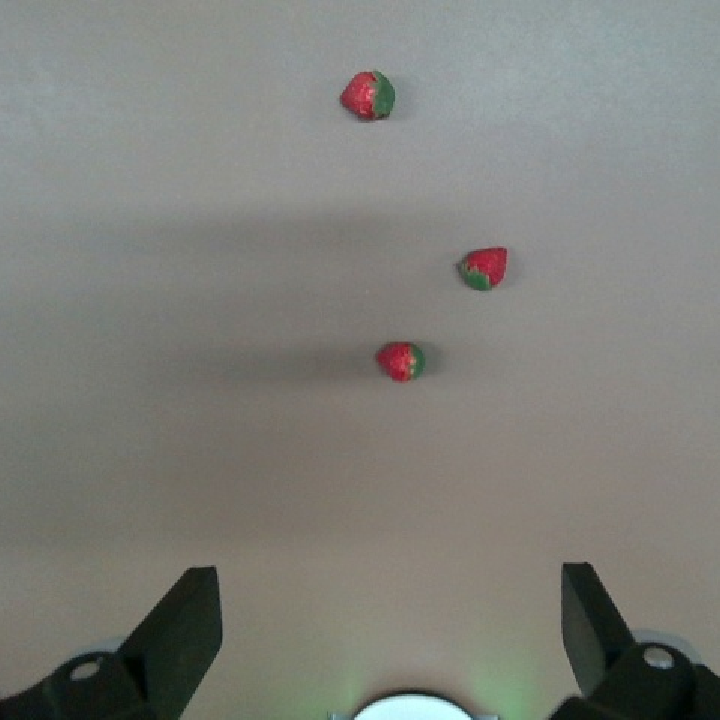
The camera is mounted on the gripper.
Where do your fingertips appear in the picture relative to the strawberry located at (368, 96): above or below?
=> below
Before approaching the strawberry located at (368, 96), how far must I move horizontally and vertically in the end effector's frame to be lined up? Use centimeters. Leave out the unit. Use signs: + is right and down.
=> [-2.8, -21.1]
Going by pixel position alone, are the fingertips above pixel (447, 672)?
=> yes
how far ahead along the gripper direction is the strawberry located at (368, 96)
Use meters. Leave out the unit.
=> 0.251
